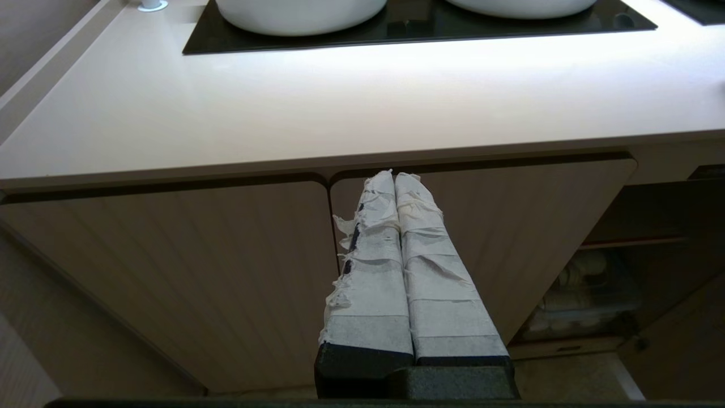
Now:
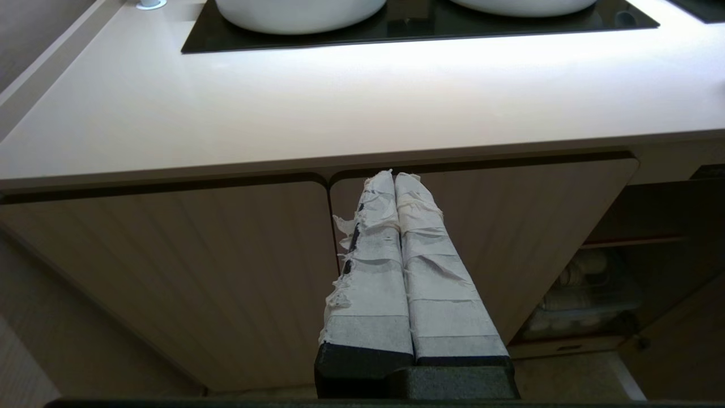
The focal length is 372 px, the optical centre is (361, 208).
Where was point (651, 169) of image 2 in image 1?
[649, 170]
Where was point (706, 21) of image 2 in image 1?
[703, 23]
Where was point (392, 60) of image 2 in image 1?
[392, 62]
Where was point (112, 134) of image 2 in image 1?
[114, 134]
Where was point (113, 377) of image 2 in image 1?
[113, 377]
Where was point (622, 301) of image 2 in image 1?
[621, 302]
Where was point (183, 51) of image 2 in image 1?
[185, 52]
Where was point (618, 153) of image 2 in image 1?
[616, 153]
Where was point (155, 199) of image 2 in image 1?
[156, 199]
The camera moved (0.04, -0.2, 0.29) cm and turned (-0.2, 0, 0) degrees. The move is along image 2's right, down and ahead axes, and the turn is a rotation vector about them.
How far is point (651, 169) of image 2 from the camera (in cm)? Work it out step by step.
In image 1: (649, 170)
Lens distortion: small
With the camera's turn undone = (649, 170) rotated by (0.2, 0, 0) degrees = (649, 169)
Shift in x = 649 - 651 = -2 px, too small to triangulate
Depth by eye ≈ 52.0 cm
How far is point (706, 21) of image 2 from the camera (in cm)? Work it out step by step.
In image 1: (703, 23)
Lens distortion: small
With the camera's turn undone = (703, 23) rotated by (0.2, 0, 0) degrees = (704, 21)
Shift in x = 704 - 706 = -2 px, too small to triangulate
Depth by eye ≈ 65.7 cm
